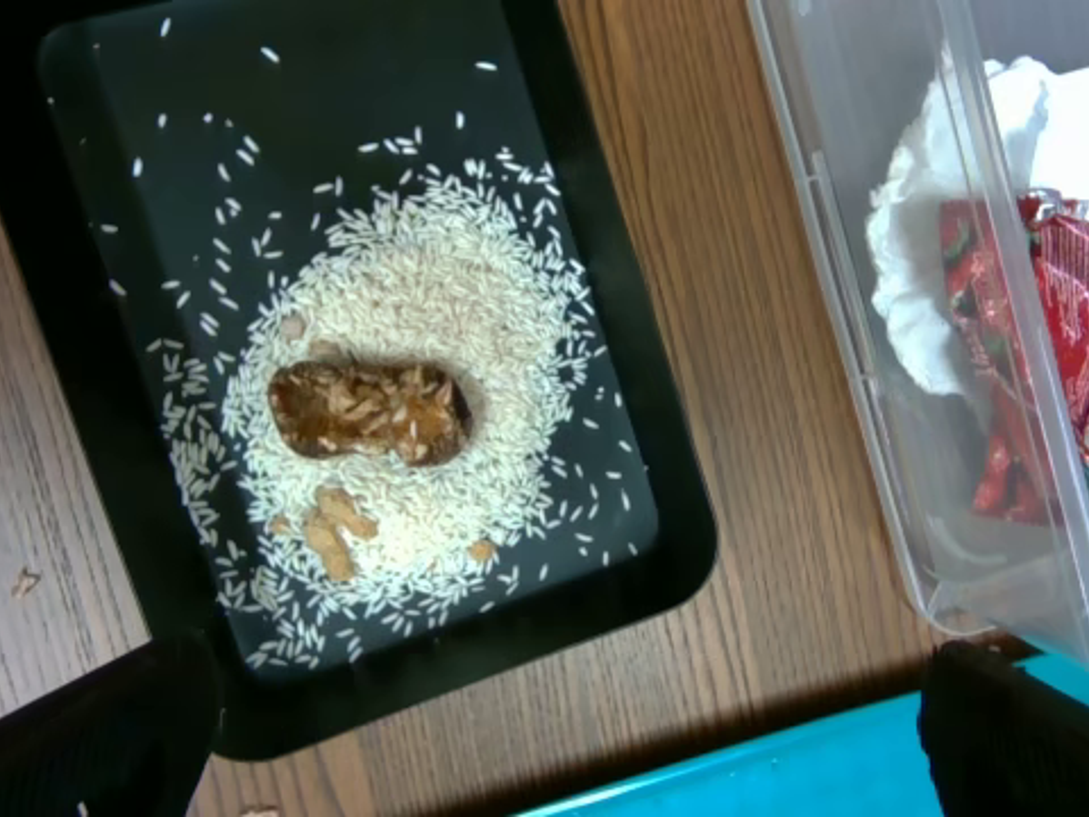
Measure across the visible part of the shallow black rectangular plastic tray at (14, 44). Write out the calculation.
True span: about 19.1 cm
Opposite edges: (63, 392), (614, 194)
Span in pixels = sqrt((614 - 63)^2 + (392 - 194)^2) = 585 px
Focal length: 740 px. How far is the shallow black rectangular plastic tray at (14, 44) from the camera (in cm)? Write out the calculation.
Depth = focal length * true span / span in pixels = 740 * 19.1 / 585 = 24.2 cm
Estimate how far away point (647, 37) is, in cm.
29.5
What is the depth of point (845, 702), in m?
0.314
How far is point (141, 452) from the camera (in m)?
0.251
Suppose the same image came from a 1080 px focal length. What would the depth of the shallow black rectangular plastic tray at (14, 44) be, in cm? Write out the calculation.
Depth = focal length * true span / span in pixels = 1080 * 19.1 / 585 = 35.3 cm
